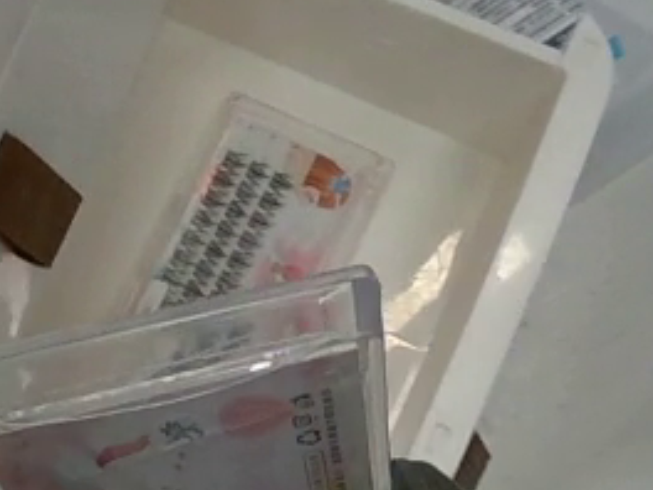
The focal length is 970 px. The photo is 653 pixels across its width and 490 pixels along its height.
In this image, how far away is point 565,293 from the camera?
0.430 metres

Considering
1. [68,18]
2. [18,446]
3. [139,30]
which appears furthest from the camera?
[139,30]

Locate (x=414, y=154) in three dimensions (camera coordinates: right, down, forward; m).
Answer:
(0.030, -0.031, 0.363)

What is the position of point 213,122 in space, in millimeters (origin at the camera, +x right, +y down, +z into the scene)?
(-41, -43, 355)

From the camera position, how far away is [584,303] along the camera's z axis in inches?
16.88

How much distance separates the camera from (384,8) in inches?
12.22

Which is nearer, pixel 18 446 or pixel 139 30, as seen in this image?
pixel 18 446

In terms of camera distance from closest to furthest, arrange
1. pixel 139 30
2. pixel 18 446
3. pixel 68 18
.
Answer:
pixel 18 446
pixel 68 18
pixel 139 30

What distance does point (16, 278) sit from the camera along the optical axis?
24.9 cm

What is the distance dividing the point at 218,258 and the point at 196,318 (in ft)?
0.693

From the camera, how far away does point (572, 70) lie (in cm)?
30.1

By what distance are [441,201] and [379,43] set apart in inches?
2.52

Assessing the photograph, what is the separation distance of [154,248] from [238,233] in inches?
1.18

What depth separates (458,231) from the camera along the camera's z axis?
1.169ft

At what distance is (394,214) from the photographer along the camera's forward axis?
0.355m

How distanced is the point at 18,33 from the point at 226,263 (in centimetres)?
14.3

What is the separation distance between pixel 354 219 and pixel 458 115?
1.95 inches

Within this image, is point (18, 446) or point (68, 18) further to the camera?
point (68, 18)

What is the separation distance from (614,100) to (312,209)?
153 mm

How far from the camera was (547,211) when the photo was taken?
28.8 centimetres

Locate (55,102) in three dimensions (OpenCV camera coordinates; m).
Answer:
(-0.068, -0.035, 0.241)

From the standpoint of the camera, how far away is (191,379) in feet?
0.419
